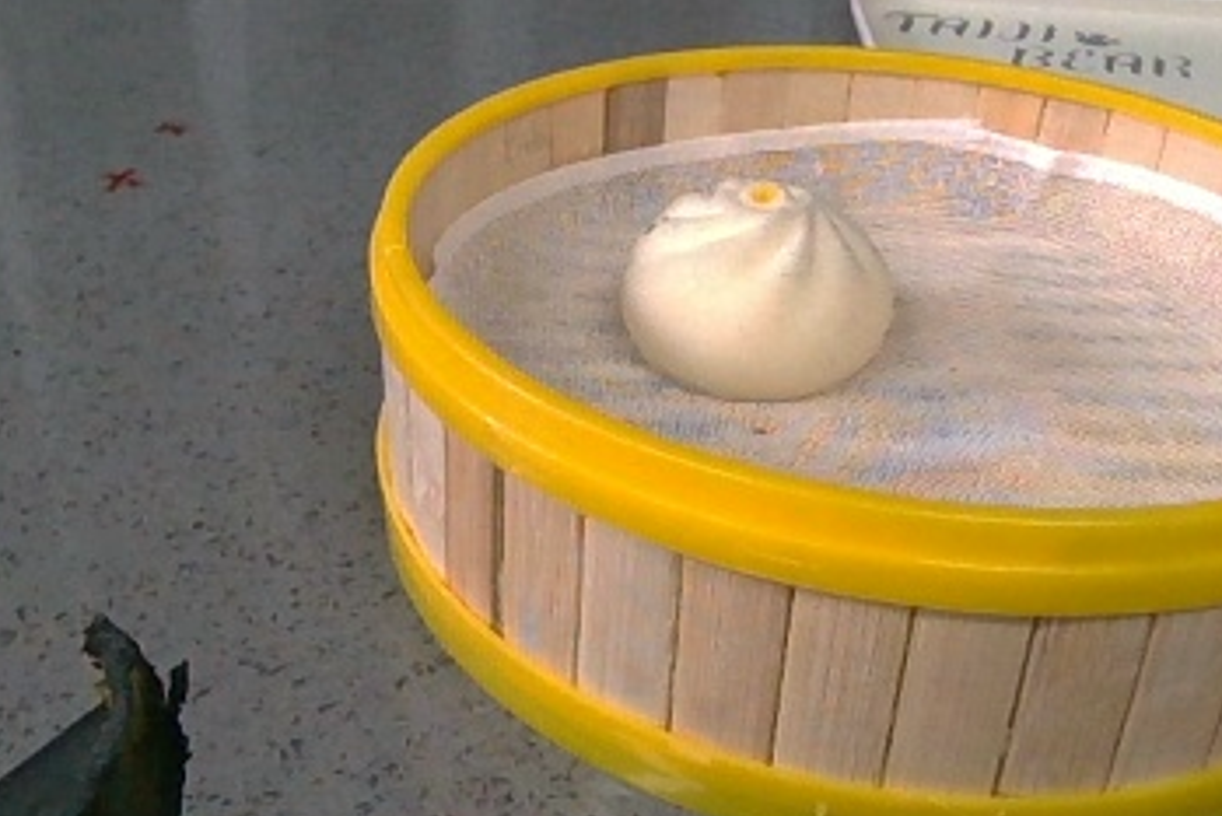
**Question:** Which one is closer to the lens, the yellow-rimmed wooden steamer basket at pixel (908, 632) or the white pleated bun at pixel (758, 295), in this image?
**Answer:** the yellow-rimmed wooden steamer basket

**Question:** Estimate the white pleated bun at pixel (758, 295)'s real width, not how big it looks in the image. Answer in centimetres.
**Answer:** 5.7 cm

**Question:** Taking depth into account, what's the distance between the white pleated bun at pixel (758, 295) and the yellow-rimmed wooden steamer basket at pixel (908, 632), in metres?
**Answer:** 0.096 m

